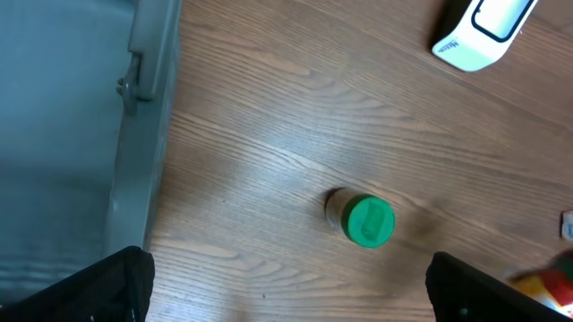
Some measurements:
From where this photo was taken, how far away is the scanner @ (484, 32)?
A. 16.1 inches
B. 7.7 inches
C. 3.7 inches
A
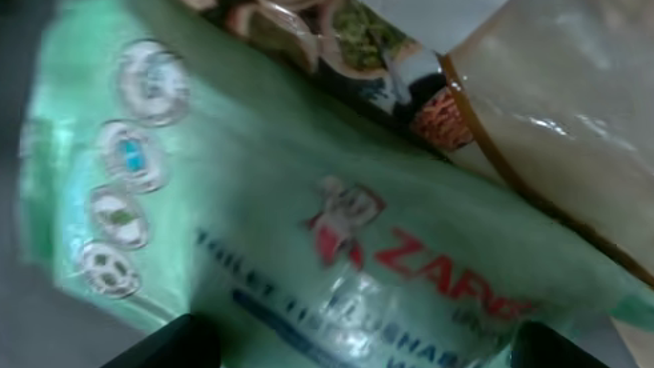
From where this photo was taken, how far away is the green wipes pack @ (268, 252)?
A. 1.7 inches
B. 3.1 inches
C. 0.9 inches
B
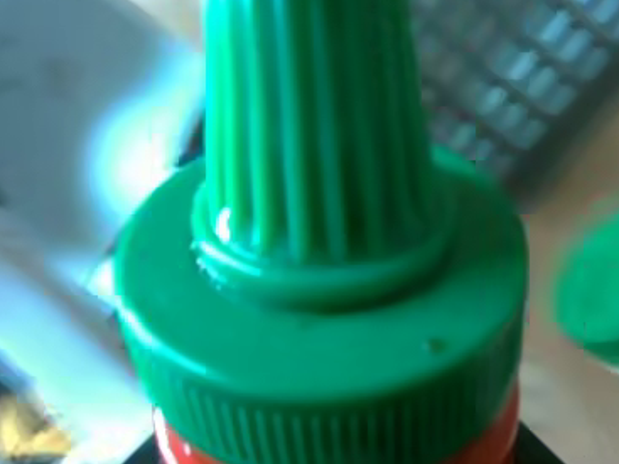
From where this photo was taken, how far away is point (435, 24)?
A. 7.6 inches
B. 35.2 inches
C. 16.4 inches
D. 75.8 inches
C
